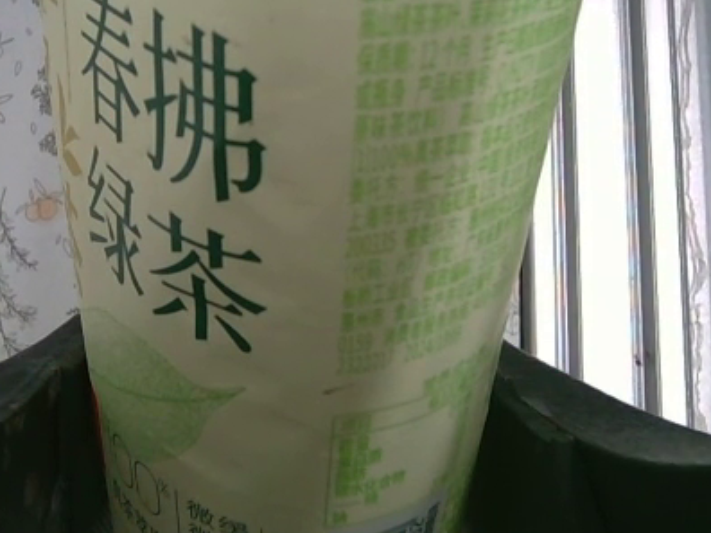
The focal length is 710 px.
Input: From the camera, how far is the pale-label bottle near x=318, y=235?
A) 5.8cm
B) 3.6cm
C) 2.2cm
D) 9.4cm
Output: A
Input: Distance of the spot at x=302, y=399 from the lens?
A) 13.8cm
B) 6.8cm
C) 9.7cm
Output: B
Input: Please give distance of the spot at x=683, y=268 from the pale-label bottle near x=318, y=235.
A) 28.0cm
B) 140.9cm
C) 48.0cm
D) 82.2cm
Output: A
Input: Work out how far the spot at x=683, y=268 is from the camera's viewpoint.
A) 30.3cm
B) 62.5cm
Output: A
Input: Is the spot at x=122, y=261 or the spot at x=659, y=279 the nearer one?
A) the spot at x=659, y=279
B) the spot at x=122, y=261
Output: B
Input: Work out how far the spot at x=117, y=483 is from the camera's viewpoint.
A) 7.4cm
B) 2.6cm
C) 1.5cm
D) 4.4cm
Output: A
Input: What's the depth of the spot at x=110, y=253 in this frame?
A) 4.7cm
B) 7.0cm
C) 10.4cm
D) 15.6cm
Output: B
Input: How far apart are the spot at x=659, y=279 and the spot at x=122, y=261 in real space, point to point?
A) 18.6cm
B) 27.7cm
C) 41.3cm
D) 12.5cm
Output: B
